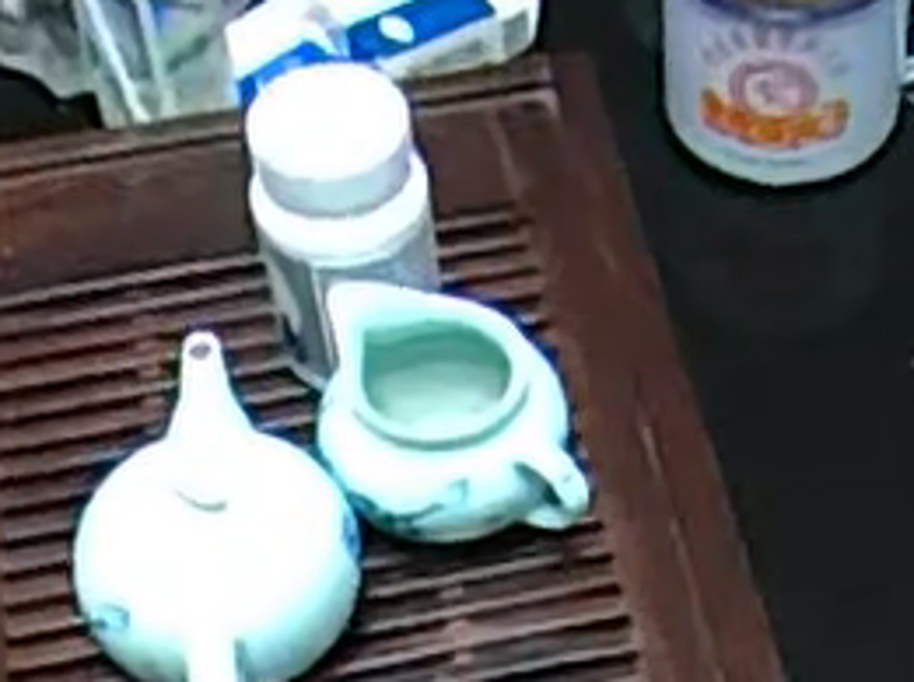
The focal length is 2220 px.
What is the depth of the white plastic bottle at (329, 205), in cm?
76.3
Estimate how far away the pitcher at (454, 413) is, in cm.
74.7
